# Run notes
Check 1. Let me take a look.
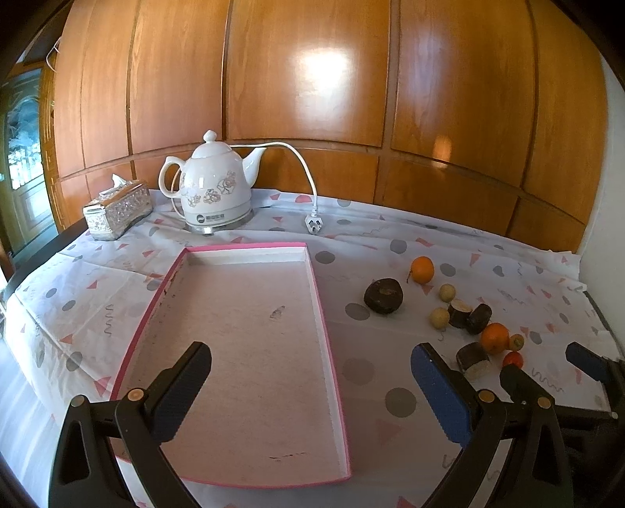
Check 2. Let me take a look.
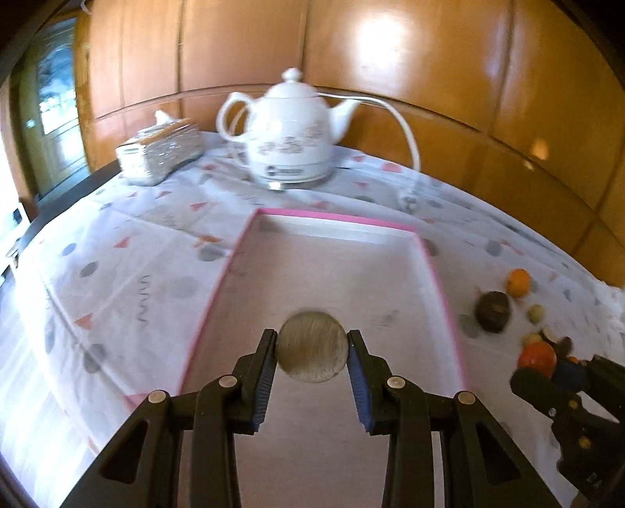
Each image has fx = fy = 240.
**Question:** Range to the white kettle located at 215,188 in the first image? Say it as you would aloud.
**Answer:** thirty-nine centimetres

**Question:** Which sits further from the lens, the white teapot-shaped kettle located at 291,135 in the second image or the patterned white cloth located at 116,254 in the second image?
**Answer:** the white teapot-shaped kettle

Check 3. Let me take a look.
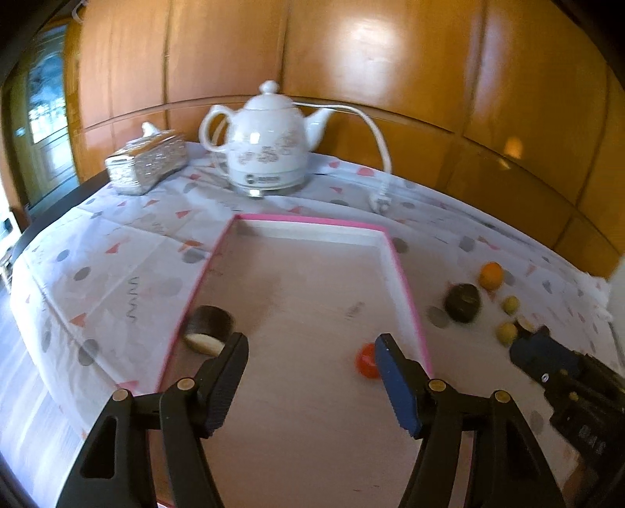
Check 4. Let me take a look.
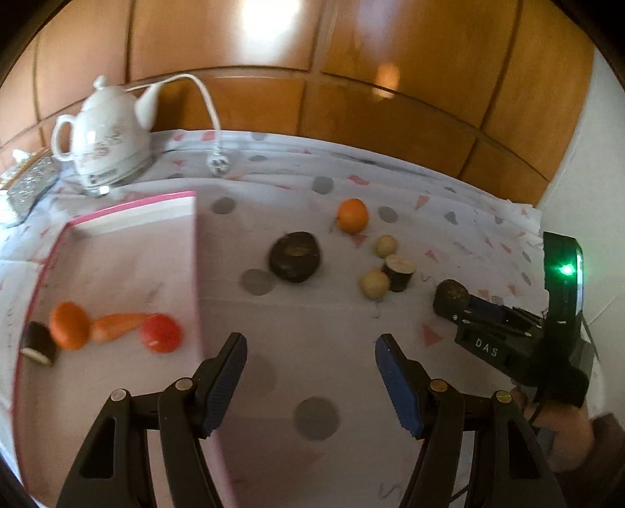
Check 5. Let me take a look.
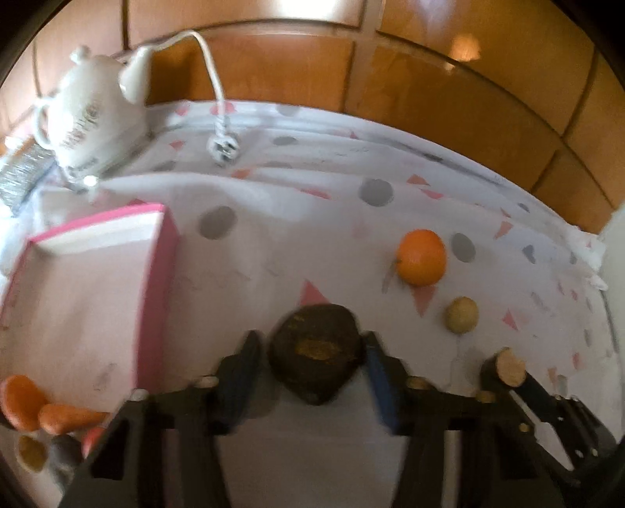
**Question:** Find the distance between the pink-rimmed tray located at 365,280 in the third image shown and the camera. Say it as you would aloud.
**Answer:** twenty-five centimetres

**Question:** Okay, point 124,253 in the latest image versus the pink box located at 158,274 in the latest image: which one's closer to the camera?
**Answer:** the pink box located at 158,274 in the latest image

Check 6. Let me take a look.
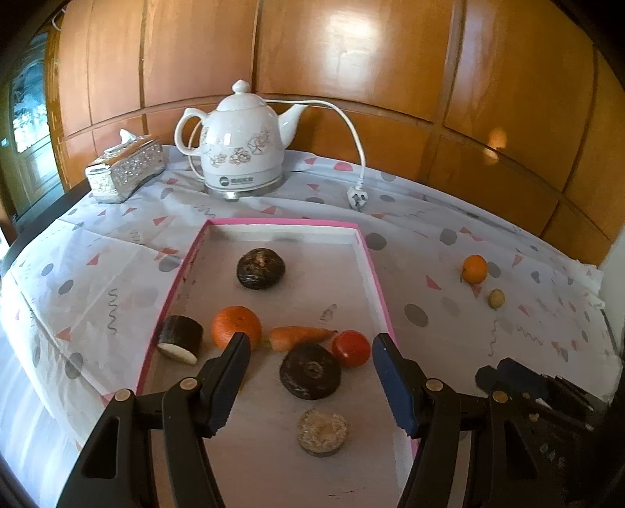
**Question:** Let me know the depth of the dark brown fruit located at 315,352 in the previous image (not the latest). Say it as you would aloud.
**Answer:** ten centimetres

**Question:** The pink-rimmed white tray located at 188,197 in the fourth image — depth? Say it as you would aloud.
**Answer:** twenty-three centimetres

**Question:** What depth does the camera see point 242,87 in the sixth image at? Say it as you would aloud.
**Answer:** twenty-nine centimetres

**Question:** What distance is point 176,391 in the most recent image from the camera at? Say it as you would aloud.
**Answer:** seven centimetres

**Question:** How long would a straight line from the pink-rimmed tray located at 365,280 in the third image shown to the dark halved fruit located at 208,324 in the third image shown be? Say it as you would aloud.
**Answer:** seventeen centimetres

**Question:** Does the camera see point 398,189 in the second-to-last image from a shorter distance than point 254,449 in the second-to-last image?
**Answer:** no

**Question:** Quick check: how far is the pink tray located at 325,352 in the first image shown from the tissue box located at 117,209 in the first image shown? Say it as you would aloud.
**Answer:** fifty-six centimetres

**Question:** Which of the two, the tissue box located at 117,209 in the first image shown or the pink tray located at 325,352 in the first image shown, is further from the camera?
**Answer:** the tissue box

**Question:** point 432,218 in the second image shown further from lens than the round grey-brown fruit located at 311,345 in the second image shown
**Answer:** yes

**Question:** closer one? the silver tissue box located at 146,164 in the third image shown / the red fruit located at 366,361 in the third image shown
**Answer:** the red fruit

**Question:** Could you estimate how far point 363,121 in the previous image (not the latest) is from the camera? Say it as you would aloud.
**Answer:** twenty-seven centimetres

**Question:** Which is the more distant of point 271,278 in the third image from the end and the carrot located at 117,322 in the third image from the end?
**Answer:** point 271,278 in the third image from the end

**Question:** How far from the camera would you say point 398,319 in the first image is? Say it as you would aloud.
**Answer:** twenty-seven centimetres

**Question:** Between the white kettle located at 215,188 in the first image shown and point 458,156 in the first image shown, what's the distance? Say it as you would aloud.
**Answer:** fifty-two centimetres

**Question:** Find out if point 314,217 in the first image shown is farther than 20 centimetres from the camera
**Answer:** yes

